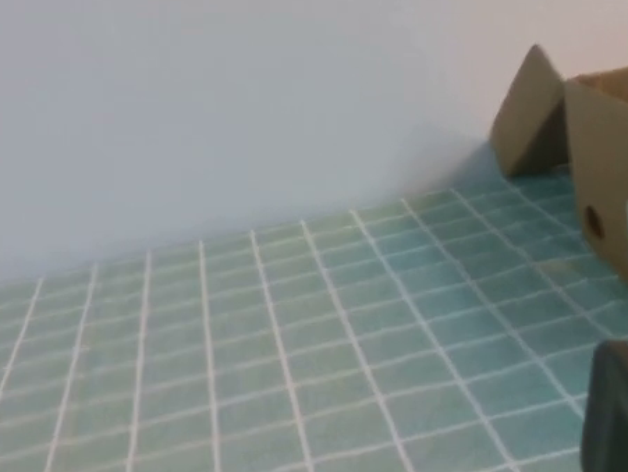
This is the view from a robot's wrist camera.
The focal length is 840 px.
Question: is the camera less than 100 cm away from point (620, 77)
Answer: yes

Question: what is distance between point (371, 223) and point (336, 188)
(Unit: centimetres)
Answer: 5.1

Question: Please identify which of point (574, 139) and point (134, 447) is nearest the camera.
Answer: point (134, 447)

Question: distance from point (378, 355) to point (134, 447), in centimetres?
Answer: 15.5

